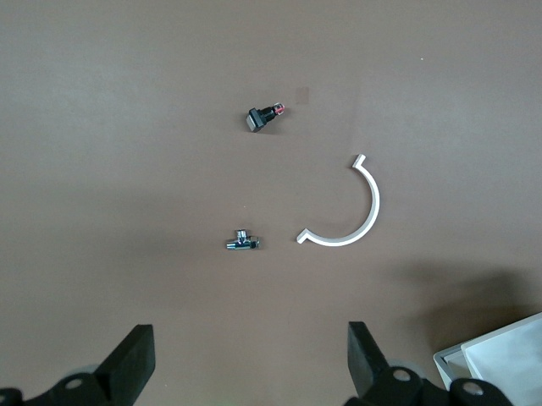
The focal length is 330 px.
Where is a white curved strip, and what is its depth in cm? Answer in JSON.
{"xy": [307, 234], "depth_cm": 60.0}
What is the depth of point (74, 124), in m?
0.59
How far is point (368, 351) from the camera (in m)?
0.12
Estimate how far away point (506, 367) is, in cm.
56.2
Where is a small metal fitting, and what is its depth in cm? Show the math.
Position in the image: (241, 243)
Edge pixels: (233, 239), (258, 239)
Size in the image = 258 - 233 = 25 px
Physical size ~ 4.8 cm
Depth = focal length * physical size / size in the image = 330 * 4.8 / 25 = 63.4 cm
